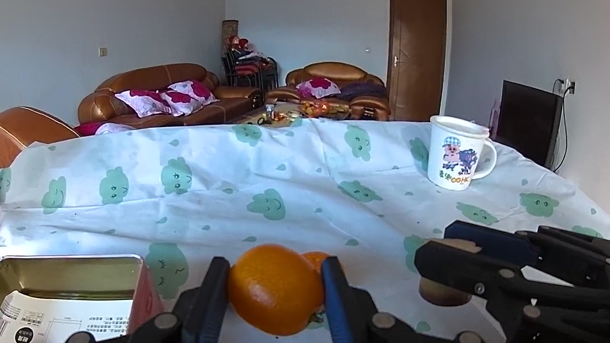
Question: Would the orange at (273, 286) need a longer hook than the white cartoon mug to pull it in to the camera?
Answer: No

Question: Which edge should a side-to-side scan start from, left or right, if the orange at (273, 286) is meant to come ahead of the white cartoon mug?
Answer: Left

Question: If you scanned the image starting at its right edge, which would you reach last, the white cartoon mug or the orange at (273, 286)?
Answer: The orange

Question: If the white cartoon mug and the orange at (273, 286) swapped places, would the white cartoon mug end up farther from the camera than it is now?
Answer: No

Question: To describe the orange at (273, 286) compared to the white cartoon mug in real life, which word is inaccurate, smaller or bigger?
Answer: Bigger

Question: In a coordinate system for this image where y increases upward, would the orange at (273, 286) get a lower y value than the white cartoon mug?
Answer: Yes

